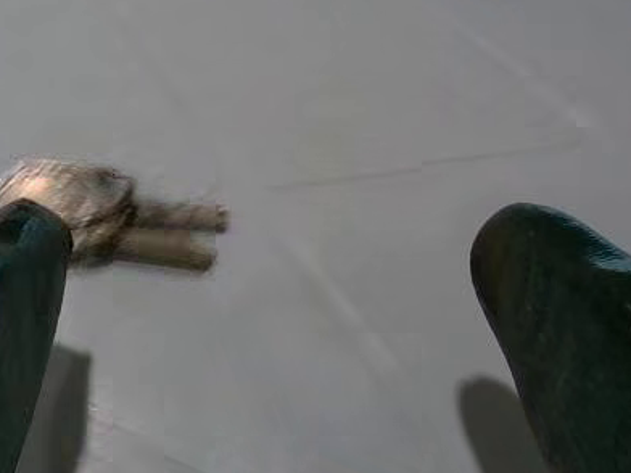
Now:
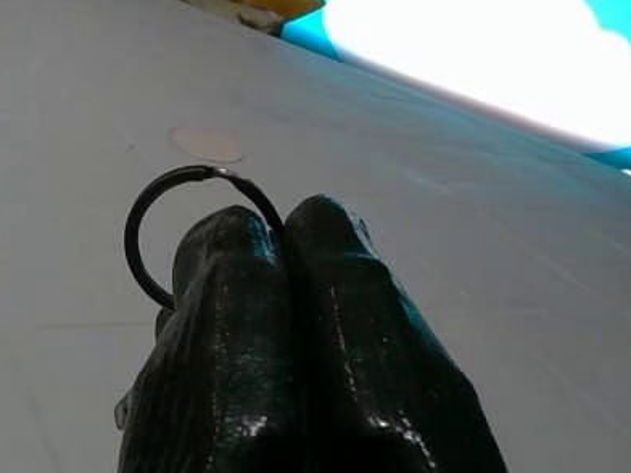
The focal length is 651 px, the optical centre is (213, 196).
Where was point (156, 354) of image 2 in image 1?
on the gripper
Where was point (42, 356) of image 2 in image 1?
[115, 7]
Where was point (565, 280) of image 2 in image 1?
out of view
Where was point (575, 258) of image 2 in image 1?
out of view
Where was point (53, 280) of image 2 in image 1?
out of view
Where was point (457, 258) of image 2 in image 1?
out of view
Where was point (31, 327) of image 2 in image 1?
out of view
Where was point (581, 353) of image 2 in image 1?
out of view
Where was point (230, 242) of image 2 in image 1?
on the gripper
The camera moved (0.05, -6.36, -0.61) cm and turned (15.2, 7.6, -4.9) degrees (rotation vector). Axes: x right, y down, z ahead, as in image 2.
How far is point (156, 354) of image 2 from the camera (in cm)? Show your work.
Match in image 1: it moves with the camera, so can't triangulate
Estimated depth: about 6.8 cm
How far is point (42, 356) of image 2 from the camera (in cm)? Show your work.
Match in image 1: (115, 7)
Lens distortion: small
Corrected for the turn = (115, 7) rotated by (-15.2, -7.6, 4.9) degrees = (39, 171)
Disparity in y = 171 - 356 = -185 px
Pixels from centre = 171 - 196 = -25 px
Depth = (focal length * move down - pixels from centre * move ahead) / disparity = (651 * (-6.36) - (-25) * (-0.61)) / (-185) = (-4140.36 - 15.25) / (-185) = -4155.61 / (-185) = 22.5 cm
